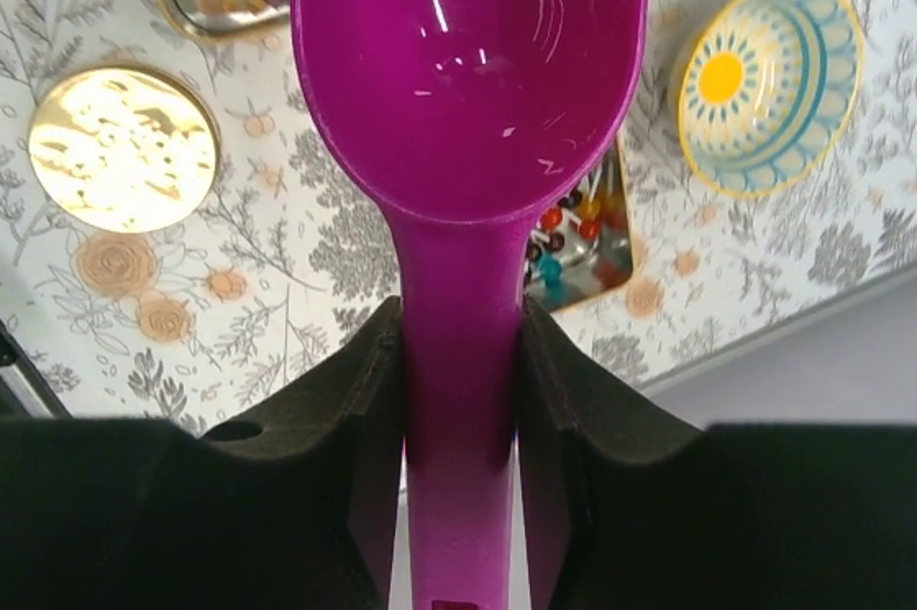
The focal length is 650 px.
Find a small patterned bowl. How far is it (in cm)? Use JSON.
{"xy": [761, 105], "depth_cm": 40.5}
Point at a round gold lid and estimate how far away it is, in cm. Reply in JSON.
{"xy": [120, 140], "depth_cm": 30.7}
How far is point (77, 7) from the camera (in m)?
0.29
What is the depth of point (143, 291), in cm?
34.9
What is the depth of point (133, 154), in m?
0.31
